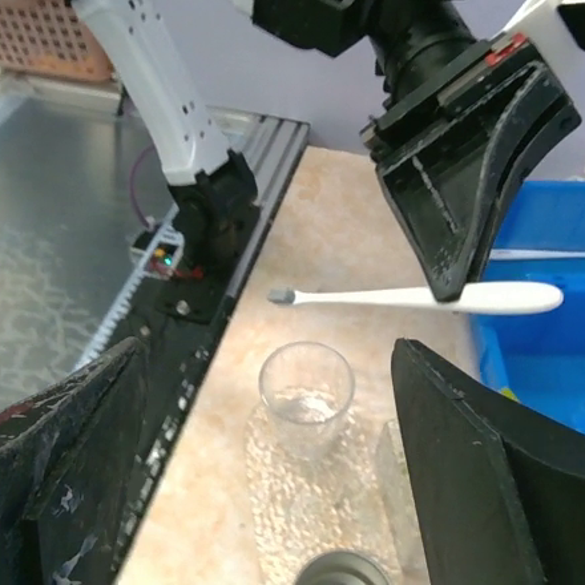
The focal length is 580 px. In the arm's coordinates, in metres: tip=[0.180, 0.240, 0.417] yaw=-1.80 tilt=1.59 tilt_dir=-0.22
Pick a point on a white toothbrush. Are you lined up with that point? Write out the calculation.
White toothbrush: pixel (489, 298)
Going straight down, the gripper lands: below the picture
Gap right in the picture ≈ 0.101 m
Gap up in the picture ≈ 0.086 m
Picture right, in the arm's axes = (cos(yaw), sin(yaw)) = (cos(-1.80), sin(-1.80)) = (-0.227, -0.974)
Picture up, in the arm's axes = (-sin(yaw), cos(yaw)) = (0.974, -0.227)
Move = gap right × picture right + gap up × picture up = 0.101 × (-0.227, -0.974) + 0.086 × (0.974, -0.227) = (0.061, -0.118) m
Goal = tip + move = (0.180, 0.240) + (0.061, -0.118) = (0.241, 0.122) m
Distance to move = √(0.061² + (-0.118)²) = 0.133 m
Lined up (within 0.02 m)? 0.133 ≥ 0.02, so no
